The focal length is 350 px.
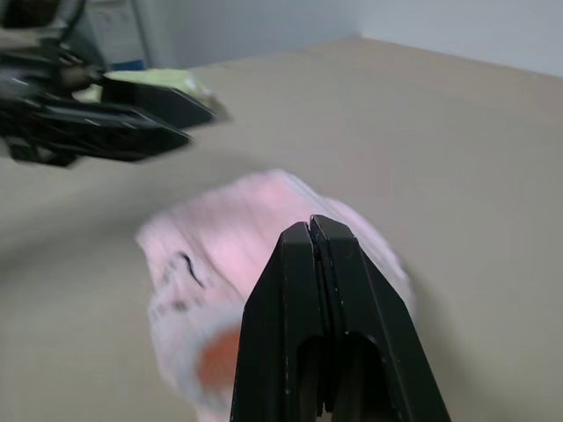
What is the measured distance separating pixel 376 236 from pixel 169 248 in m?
0.135

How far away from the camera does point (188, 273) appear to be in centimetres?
19.1

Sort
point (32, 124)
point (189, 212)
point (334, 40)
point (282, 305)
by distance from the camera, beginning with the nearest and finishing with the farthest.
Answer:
1. point (282, 305)
2. point (32, 124)
3. point (189, 212)
4. point (334, 40)

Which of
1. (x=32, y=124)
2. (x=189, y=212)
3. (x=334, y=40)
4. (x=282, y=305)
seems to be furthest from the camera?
(x=334, y=40)

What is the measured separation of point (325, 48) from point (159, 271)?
0.761 m

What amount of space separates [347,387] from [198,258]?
14.8cm

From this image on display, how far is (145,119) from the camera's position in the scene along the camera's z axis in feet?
0.568

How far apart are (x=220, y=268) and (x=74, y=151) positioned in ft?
0.323

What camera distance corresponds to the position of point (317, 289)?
2.57 inches

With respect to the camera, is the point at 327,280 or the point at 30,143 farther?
the point at 30,143

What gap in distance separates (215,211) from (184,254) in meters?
0.052

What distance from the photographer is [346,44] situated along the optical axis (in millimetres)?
827

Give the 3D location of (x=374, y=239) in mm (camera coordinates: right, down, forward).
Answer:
(61, 20, 228)

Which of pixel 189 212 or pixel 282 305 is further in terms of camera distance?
pixel 189 212

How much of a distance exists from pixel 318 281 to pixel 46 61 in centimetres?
20.0

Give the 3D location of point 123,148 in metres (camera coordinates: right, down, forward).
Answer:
(-0.081, -0.031, 0.179)

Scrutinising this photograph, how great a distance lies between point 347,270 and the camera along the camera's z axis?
0.069 meters

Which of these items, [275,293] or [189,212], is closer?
[275,293]

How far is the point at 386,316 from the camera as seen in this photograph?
6.2cm

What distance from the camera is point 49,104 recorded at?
6.68 inches

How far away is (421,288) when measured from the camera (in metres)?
0.212

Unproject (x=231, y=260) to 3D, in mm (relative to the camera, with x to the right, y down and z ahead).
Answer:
(-26, 29, 191)

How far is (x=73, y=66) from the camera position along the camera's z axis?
7.87 inches
